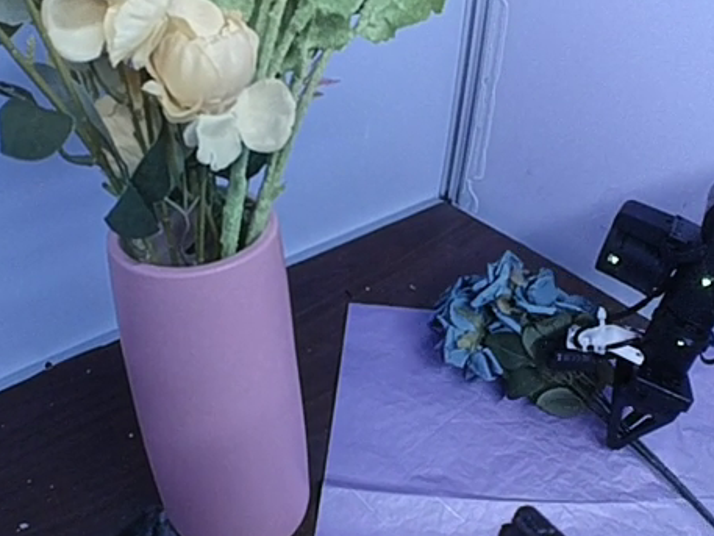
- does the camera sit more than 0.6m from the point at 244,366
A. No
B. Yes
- A
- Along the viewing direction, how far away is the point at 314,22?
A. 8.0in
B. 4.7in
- A
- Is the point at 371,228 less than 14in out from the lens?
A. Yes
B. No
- B
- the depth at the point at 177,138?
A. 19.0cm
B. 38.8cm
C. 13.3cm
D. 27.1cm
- A
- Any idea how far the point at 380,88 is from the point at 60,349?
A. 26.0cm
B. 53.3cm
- B
